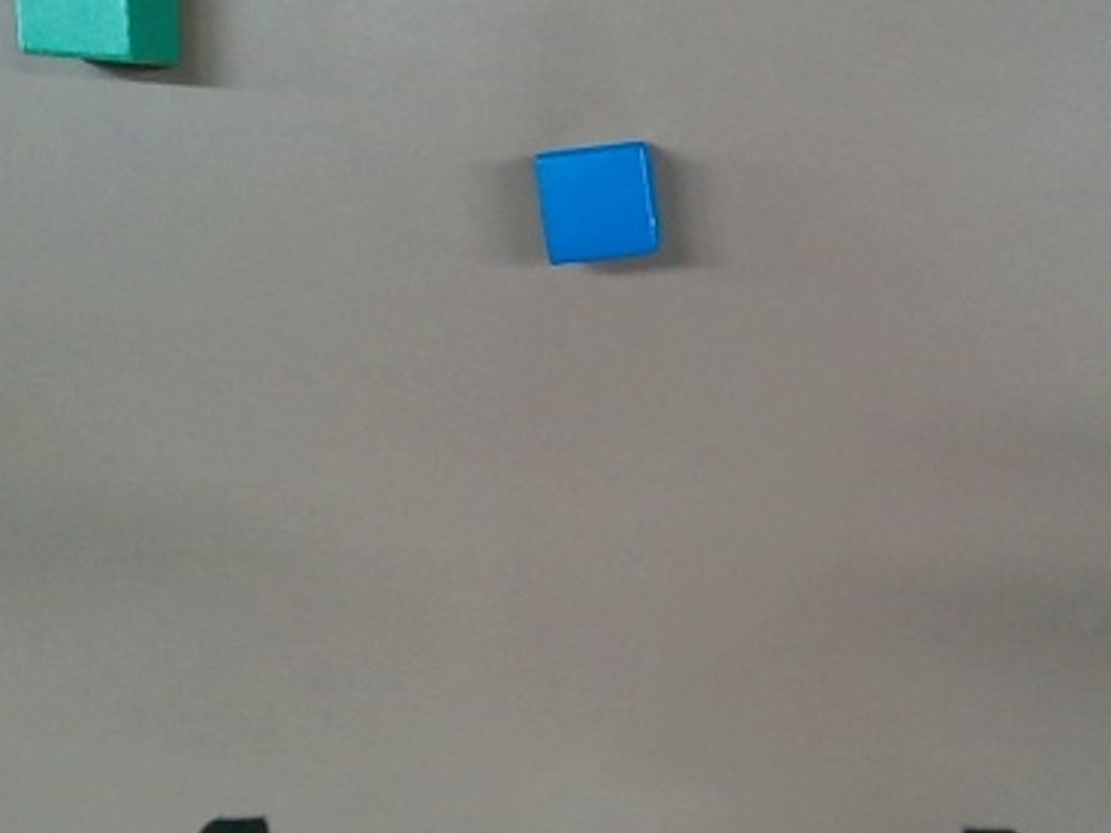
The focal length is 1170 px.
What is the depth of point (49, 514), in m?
0.608
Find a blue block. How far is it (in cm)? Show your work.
Location: (593, 191)
Edge pixels: (540, 210), (654, 196)
Apparent size = sqrt((654 - 540)^2 + (210 - 196)^2) = 115 px
Actual size ≈ 5.1 cm
Depth = focal length * actual size / apparent size = 1170 * 5.1 / 115 = 51.9 cm
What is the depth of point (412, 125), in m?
0.558
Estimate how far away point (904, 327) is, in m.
0.581
